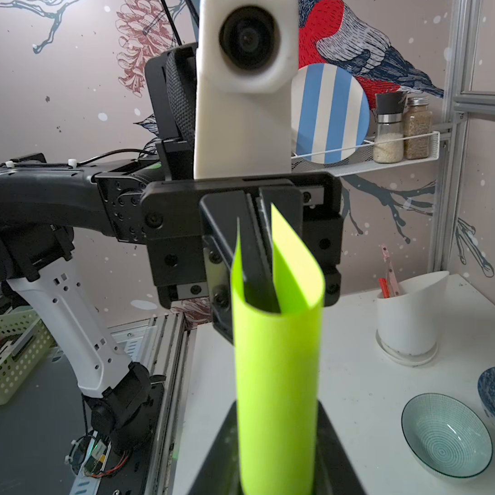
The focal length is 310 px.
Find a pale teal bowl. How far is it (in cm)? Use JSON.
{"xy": [447, 436], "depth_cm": 45.4}
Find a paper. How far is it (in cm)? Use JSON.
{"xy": [274, 438], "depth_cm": 5.7}
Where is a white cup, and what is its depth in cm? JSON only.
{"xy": [410, 313], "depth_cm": 54.3}
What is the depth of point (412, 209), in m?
0.814
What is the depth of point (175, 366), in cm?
67.7
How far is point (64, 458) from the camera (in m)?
0.525
